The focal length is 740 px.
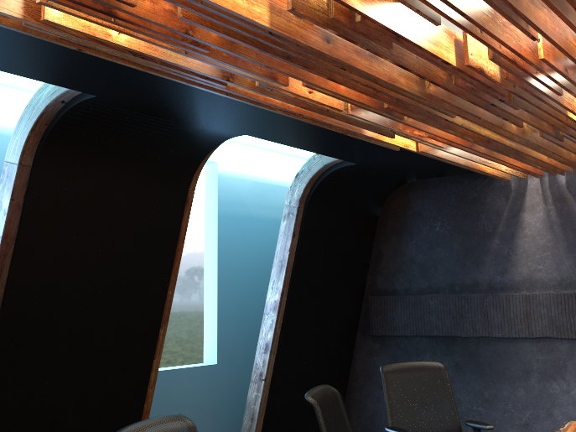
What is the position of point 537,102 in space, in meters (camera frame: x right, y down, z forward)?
(1.64, -0.74, 4.78)

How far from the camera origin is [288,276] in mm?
7753

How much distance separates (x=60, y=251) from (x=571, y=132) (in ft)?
12.9

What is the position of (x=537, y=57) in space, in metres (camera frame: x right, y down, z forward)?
(1.37, -0.87, 3.97)

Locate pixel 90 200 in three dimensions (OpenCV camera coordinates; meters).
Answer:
(-1.48, -0.12, 5.54)

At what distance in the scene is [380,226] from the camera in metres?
8.97

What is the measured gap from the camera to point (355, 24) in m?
3.33

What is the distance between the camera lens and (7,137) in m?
6.30

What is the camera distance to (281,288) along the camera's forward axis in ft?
25.3

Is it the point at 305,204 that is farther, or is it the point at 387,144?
the point at 305,204

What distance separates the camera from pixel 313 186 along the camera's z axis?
7708 millimetres

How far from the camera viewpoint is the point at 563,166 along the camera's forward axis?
7.37 metres

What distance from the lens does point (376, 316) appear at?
890 cm

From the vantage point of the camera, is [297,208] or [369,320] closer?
[297,208]

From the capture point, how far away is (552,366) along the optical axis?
769cm

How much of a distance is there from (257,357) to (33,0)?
17.5 feet

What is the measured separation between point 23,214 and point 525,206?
5.21m

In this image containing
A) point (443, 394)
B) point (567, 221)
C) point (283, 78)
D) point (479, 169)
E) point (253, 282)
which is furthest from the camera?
point (253, 282)

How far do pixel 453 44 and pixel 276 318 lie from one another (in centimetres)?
442

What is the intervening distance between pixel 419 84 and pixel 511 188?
3.93m

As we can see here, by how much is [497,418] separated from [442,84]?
192 inches

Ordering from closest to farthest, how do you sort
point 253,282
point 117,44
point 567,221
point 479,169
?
point 117,44
point 479,169
point 567,221
point 253,282

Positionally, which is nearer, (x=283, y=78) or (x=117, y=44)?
(x=117, y=44)
